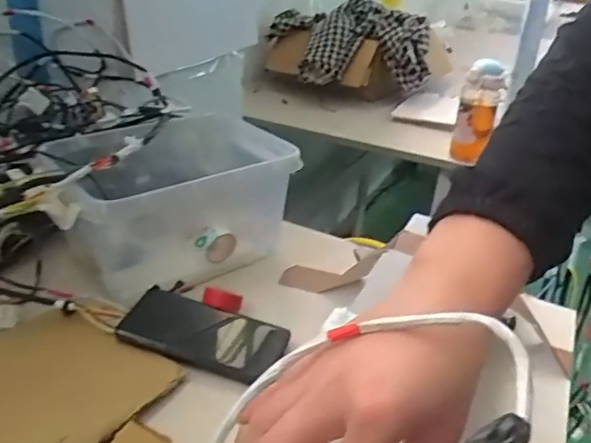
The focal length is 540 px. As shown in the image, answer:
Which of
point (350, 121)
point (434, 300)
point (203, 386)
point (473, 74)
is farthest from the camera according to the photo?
point (350, 121)

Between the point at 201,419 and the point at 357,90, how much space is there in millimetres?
1203

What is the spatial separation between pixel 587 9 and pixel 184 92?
3.108 ft

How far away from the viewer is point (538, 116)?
31.6 centimetres

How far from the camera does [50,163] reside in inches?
23.37

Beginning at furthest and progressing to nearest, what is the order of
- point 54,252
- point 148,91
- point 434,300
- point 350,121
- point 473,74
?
point 350,121 → point 473,74 → point 148,91 → point 54,252 → point 434,300

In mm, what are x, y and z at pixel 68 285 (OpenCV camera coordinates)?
(-265, 74, 628)

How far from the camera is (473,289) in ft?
0.915

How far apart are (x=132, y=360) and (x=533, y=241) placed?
40.3 centimetres

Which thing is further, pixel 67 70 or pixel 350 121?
pixel 350 121

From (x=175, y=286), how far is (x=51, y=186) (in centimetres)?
17.8

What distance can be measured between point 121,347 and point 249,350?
0.130 meters

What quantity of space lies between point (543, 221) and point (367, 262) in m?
0.370

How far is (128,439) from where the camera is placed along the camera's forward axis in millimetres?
440

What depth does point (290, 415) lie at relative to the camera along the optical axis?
0.256 m

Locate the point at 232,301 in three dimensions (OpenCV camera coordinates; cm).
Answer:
(-6.9, 8.8, 59.0)

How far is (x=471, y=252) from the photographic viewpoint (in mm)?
281

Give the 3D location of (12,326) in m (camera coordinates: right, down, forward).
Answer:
(-0.296, 0.110, 0.562)

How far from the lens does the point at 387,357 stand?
25.3 centimetres

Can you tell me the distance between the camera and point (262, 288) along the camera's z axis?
26.13 inches

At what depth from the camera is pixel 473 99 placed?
1102mm

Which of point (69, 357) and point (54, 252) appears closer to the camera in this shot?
point (69, 357)

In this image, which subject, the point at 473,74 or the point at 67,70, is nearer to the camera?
the point at 67,70
